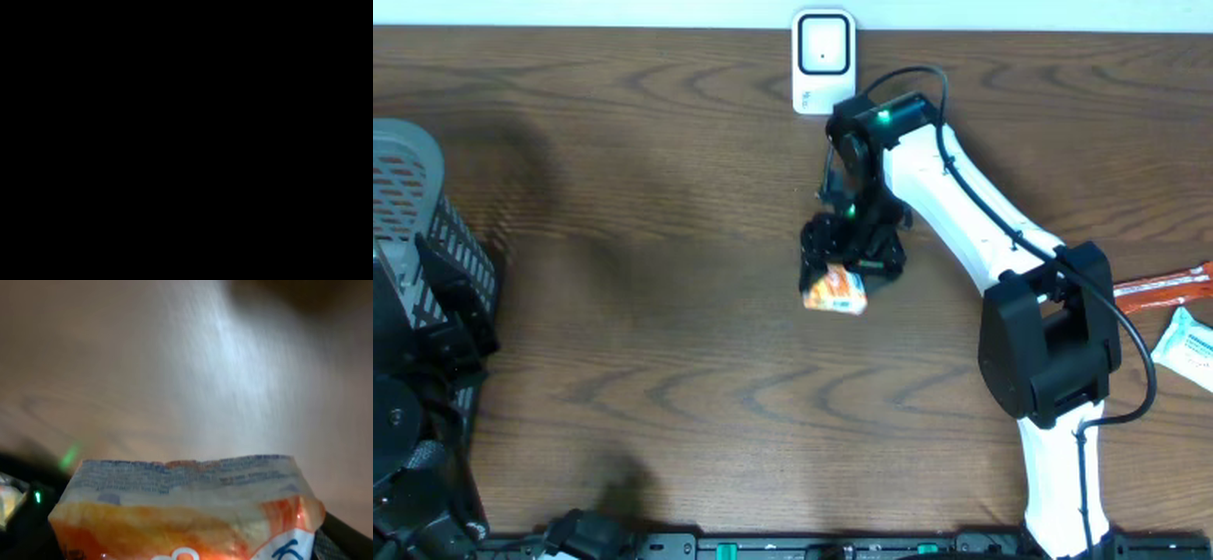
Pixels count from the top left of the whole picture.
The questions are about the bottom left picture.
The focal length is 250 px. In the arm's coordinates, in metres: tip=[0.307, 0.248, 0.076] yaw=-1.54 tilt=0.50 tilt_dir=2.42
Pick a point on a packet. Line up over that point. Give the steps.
Packet: pixel (190, 506)
Going straight down, the gripper lands at: (232, 379)
Gap right in the picture ~ 0.007 m, ignoring height (the point only appears left of the landing spot because of the viewpoint)
Gap up in the picture ~ 0.034 m, ignoring height (the point only appears below the landing spot because of the viewpoint)
Picture right, in the arm's axes = (cos(yaw), sin(yaw)) = (cos(-1.54), sin(-1.54)) = (0.031, -1.000)
Picture up, in the arm's axes = (-sin(yaw), cos(yaw)) = (1.000, 0.031)
Move = gap right * picture right + gap up * picture up = 0.007 * (0.031, -1.000) + 0.034 * (1.000, 0.031) = (0.034, -0.006) m
New position = tip + move = (0.307, 0.248) + (0.034, -0.006) = (0.341, 0.242) m
Length of the move = sqrt(0.034**2 + (-0.006)**2) = 0.035 m
Lined up to begin with (within 0.02 m)? 0.035 >= 0.02, so no
